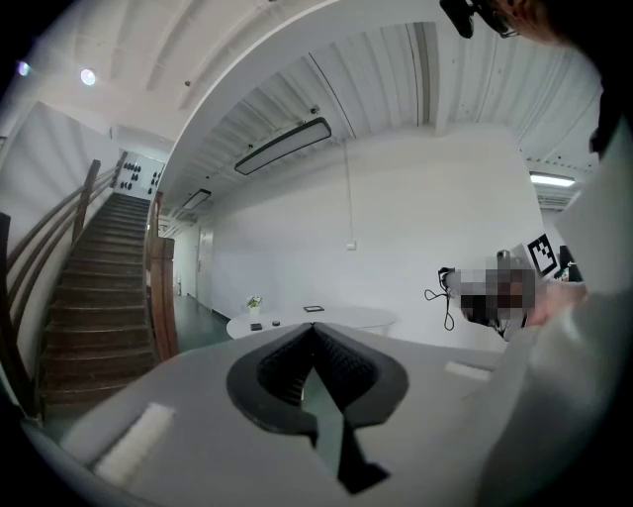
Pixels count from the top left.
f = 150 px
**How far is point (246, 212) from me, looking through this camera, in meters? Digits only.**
2.401

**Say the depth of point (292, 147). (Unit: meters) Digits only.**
1.261

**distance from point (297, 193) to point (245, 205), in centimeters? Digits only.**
113.1

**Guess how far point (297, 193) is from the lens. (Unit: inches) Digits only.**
73.6

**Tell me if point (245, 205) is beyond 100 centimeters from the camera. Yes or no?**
yes

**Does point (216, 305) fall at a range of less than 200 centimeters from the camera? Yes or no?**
no

